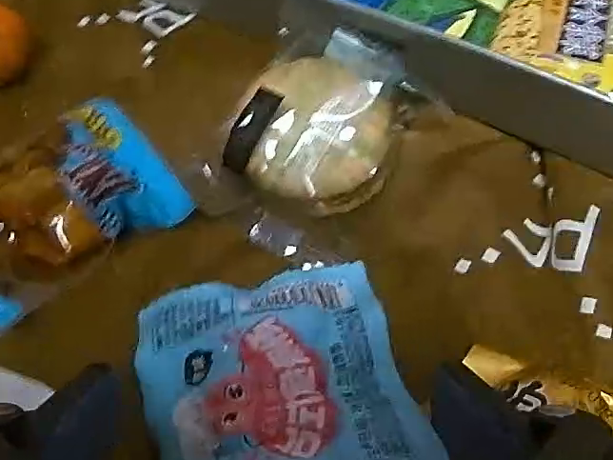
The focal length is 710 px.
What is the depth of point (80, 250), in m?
0.20
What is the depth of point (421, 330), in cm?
18.8
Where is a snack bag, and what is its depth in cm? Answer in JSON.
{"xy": [285, 422], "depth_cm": 14.9}
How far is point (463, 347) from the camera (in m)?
0.18
